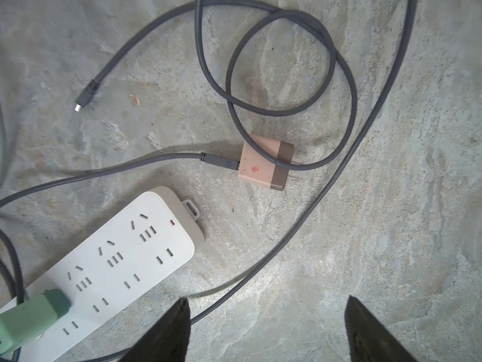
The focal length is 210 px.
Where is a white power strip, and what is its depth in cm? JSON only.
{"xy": [151, 238], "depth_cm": 19.5}
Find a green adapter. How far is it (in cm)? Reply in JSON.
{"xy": [25, 321], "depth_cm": 17.3}
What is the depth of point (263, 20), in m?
0.191
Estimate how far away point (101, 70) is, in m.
0.204
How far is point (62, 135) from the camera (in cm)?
21.4
